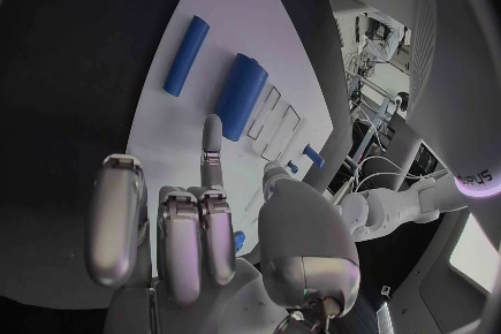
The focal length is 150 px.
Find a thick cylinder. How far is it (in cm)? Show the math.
Position in the image: (242, 93)
Edge pixels: (221, 90), (255, 105)
Apparent span = sqrt((255 - 221)^2 + (105 - 90)^2) = 37 px
Actual span: about 3.1 cm
Depth = focal length * actual span / apparent span = 150 * 3.1 / 37 = 12.6 cm
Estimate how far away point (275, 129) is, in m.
0.191
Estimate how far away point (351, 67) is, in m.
1.582
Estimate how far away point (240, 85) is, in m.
0.121
